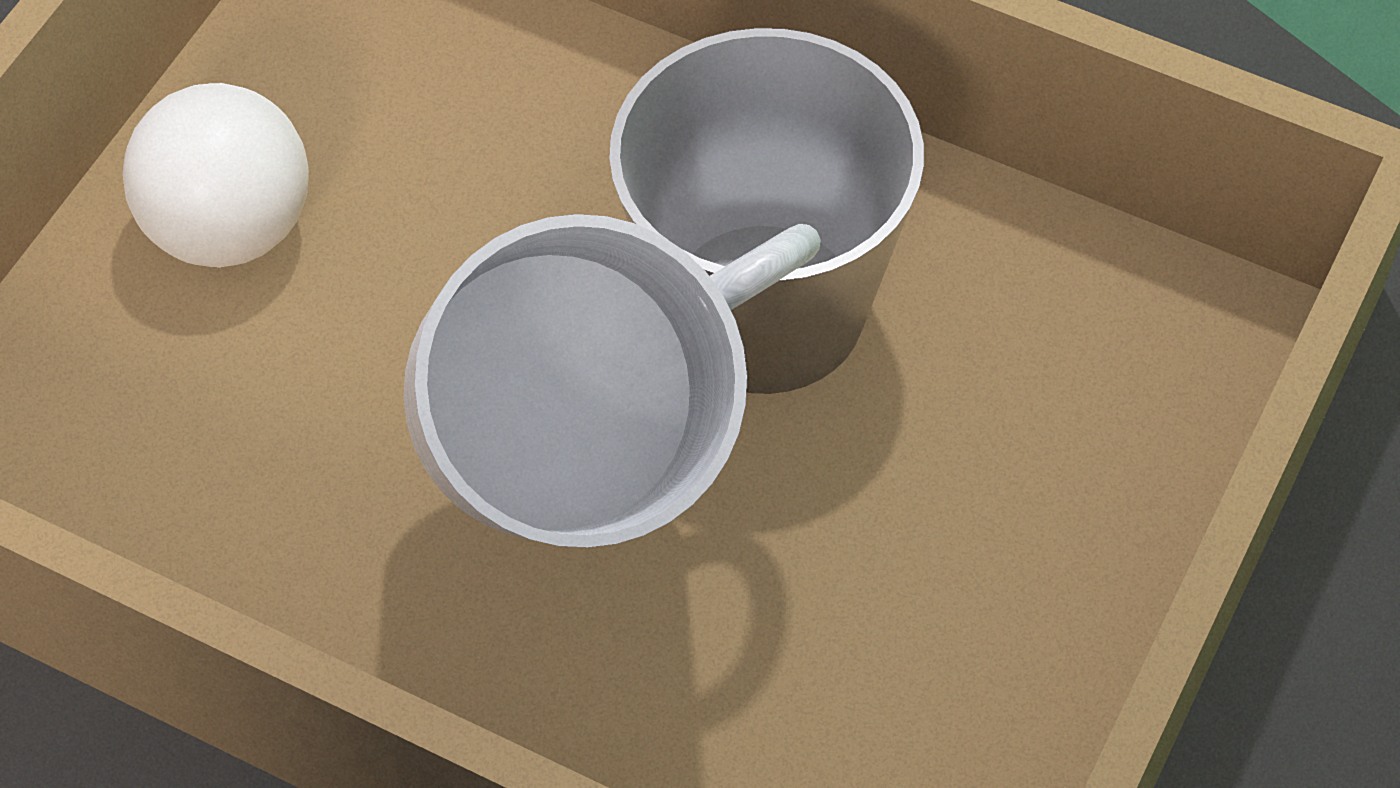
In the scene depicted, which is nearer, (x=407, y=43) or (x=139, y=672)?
(x=139, y=672)

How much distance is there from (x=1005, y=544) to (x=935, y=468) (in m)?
0.033

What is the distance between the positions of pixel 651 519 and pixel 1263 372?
24.5 cm

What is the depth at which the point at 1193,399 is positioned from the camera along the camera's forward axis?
0.842 meters

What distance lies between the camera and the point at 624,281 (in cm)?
77.9

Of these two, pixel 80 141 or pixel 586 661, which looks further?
pixel 80 141

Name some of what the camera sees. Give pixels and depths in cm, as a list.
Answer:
- cup [769, 169]: 85.4 cm

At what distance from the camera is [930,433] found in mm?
836

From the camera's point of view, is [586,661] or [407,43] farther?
[407,43]

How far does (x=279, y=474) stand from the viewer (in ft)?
2.725

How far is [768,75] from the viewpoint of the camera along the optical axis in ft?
2.708

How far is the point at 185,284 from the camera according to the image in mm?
868

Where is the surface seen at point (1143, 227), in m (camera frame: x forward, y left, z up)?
(0.876, -0.141, 0.053)

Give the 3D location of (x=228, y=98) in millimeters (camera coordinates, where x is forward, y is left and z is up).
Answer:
(839, 143, 90)

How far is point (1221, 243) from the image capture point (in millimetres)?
868

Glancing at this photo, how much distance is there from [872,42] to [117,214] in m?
0.247

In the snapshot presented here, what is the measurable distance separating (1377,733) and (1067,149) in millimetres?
207

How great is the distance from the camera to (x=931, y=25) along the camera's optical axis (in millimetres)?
851
